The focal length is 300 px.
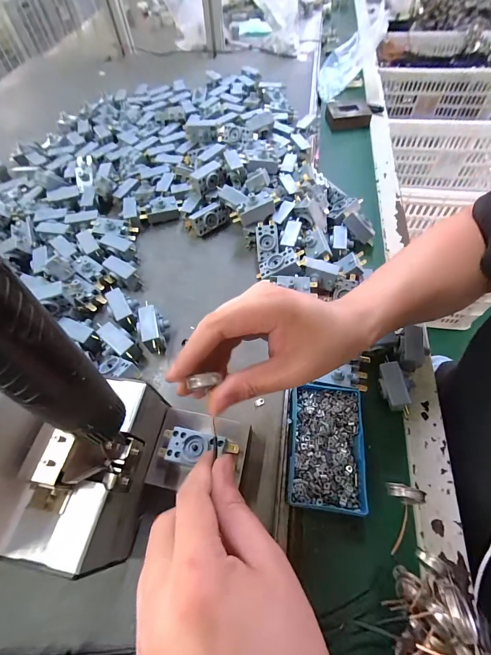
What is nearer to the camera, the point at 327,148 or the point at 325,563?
the point at 325,563

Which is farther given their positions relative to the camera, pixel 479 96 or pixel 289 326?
pixel 479 96

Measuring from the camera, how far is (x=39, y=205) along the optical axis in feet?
1.486

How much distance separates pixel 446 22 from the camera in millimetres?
1892

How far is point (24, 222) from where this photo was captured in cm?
43.6

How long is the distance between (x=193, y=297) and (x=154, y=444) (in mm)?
189

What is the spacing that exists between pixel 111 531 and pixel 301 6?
1384 mm

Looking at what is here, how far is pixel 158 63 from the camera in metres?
0.789

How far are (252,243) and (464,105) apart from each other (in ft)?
4.257

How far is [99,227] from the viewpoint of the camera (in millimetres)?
425

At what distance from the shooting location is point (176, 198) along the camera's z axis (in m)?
0.468

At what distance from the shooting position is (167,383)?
332 millimetres

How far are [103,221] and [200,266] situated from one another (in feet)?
0.520

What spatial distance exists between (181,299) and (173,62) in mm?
763

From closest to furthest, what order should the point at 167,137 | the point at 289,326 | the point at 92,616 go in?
1. the point at 289,326
2. the point at 92,616
3. the point at 167,137

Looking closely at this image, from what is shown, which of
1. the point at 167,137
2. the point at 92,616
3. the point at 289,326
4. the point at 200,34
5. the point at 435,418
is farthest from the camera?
the point at 200,34

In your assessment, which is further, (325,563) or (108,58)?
(108,58)

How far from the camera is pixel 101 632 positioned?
226 millimetres

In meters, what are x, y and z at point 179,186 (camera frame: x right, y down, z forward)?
(-0.099, -0.212, 0.454)

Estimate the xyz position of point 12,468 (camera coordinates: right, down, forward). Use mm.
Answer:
(-154, 93, 199)

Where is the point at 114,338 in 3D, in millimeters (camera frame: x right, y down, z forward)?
(-144, 12, 333)

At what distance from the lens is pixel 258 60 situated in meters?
0.766

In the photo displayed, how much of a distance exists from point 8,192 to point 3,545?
1.637 ft
